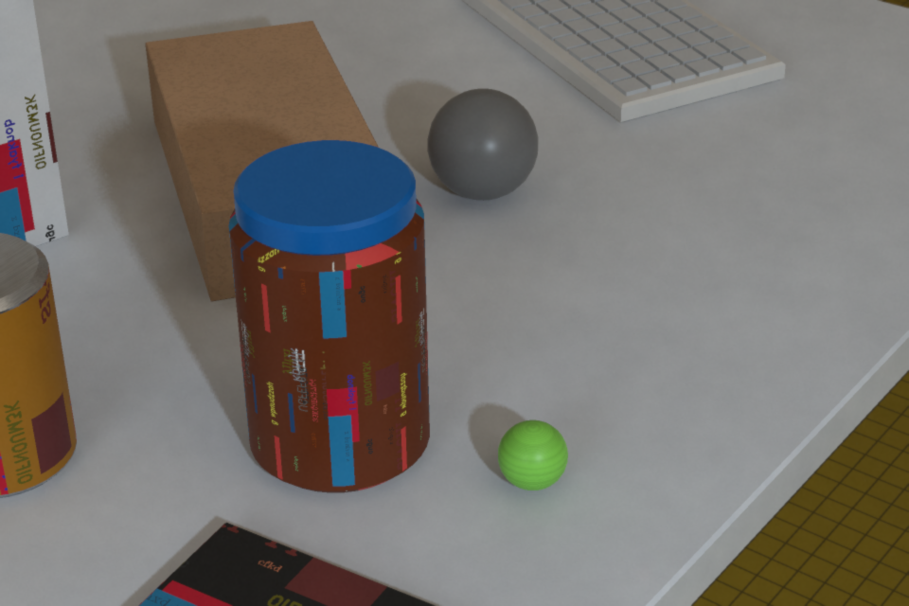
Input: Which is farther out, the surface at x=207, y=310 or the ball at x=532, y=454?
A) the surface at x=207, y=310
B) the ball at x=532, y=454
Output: A
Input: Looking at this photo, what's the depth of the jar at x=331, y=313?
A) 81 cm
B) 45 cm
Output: A
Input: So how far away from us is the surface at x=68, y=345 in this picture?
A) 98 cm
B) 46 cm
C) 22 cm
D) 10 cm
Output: A
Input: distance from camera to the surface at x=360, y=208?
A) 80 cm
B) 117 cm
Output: A
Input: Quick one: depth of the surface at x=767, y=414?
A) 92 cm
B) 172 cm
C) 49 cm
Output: A
